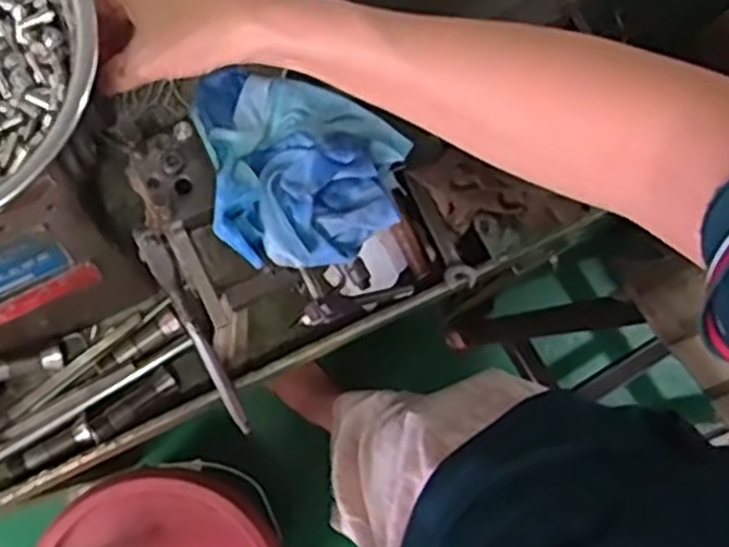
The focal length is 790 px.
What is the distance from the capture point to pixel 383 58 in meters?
0.361

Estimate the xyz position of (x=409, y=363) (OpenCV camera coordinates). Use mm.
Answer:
(67, 146, 1299)

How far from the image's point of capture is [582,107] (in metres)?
0.340

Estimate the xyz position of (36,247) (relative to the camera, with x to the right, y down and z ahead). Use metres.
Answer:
(-0.199, -0.016, 0.462)

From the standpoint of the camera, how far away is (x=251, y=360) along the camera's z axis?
2.134 ft

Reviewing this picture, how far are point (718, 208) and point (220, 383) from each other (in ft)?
1.294

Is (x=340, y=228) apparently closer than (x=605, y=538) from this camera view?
No

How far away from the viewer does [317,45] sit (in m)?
0.369

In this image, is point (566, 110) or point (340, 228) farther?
point (340, 228)

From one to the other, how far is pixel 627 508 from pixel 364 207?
0.659 feet

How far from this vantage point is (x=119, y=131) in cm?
49.3

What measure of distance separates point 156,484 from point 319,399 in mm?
376

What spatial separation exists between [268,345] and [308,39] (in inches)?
13.30

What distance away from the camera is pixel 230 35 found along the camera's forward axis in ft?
1.236

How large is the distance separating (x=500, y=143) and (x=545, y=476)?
0.210 m

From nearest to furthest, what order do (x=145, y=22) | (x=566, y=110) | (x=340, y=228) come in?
(x=566, y=110), (x=145, y=22), (x=340, y=228)

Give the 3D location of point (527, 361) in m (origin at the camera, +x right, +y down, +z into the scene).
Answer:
(0.234, 0.128, 1.190)

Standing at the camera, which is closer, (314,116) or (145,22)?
(145,22)

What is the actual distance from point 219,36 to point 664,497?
0.959 feet

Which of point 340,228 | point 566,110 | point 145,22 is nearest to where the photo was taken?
point 566,110

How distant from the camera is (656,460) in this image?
1.385ft

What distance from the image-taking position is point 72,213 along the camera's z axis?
450 millimetres

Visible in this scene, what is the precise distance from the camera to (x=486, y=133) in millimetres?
366
